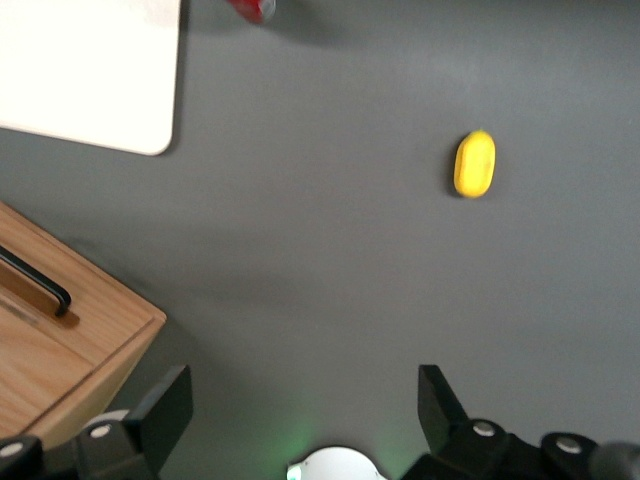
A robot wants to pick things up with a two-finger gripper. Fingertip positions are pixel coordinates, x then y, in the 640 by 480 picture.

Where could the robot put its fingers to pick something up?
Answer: [[457, 195], [488, 132]]

